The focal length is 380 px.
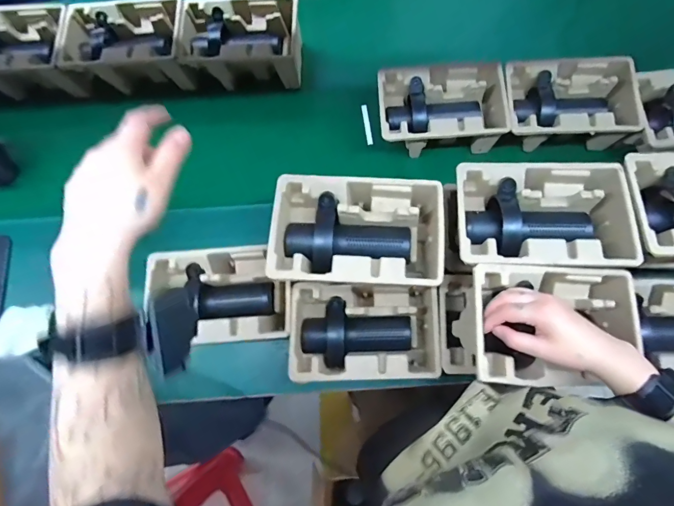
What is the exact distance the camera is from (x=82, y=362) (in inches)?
11.52

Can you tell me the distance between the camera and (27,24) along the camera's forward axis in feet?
2.60

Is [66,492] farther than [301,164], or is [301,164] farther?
[301,164]

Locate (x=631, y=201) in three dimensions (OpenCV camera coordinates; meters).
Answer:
(0.383, -0.067, 0.447)

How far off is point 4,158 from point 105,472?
0.79 meters

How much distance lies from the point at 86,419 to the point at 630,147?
867 mm

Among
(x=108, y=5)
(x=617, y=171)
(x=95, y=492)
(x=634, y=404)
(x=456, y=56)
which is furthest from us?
(x=456, y=56)

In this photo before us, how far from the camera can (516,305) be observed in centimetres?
40.7

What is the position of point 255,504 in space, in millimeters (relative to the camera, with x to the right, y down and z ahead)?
(-262, 832, 1343)

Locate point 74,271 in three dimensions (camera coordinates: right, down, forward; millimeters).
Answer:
(-188, 12, 297)

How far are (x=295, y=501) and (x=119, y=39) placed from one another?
1.45 metres

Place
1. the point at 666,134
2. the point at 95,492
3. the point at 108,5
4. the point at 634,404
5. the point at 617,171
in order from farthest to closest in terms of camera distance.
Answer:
the point at 108,5, the point at 666,134, the point at 617,171, the point at 634,404, the point at 95,492

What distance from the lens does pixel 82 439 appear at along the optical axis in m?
0.29

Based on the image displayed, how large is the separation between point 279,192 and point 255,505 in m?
1.25

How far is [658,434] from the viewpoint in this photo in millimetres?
242

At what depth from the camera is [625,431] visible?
0.817 feet

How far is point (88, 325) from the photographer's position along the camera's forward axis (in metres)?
0.29

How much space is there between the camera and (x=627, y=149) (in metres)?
0.66

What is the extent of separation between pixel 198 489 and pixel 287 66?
1.16 m

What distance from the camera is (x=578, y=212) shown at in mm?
503

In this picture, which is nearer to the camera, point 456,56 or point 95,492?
point 95,492

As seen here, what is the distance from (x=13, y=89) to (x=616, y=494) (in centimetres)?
114.8

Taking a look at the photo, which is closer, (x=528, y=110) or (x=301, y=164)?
(x=528, y=110)
